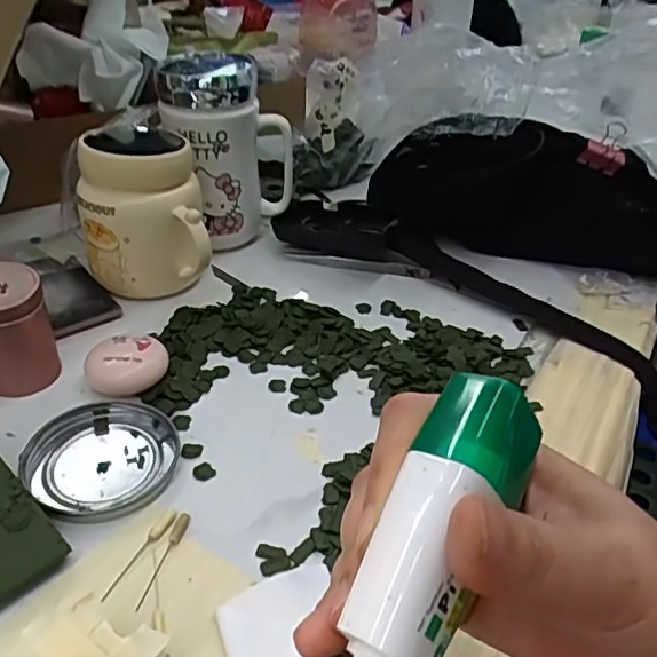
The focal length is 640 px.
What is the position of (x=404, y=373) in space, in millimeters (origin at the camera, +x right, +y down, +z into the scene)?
(49, 29, 409)

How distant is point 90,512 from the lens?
32.2 centimetres

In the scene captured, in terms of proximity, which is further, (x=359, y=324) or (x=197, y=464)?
(x=359, y=324)

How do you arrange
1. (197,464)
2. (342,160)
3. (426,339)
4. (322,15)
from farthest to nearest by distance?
1. (322,15)
2. (342,160)
3. (426,339)
4. (197,464)

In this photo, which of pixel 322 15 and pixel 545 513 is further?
pixel 322 15

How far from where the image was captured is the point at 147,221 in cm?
43.5

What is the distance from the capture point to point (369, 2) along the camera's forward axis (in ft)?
2.625

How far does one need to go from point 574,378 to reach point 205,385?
237mm

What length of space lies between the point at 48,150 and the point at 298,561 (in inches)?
17.48

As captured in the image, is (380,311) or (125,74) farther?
(125,74)

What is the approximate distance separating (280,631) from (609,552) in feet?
0.528

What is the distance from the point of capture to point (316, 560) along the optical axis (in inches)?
11.89

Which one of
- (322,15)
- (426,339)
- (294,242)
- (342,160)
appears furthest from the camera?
(322,15)

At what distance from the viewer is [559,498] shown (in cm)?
18.9

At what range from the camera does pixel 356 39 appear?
0.863m

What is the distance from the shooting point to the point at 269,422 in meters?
0.381

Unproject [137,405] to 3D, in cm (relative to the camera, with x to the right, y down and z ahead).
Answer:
(-11.2, 4.5, 37.5)

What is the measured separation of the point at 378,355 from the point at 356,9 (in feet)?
1.906

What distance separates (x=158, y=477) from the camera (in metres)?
0.343

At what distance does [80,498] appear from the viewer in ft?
1.077

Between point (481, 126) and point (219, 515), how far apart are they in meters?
0.339

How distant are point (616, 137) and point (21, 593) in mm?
507

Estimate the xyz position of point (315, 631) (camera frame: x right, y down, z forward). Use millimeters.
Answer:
(-3, 79, 167)
